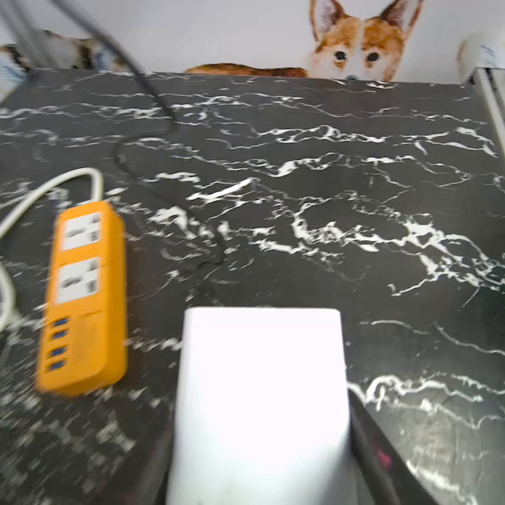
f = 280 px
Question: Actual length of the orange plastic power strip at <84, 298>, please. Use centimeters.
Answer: 16.6 cm

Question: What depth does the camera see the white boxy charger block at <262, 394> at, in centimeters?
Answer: 7.3 cm

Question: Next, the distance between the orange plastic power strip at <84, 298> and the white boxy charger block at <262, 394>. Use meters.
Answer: 0.214 m

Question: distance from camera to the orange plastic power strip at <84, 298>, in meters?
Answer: 0.230 m

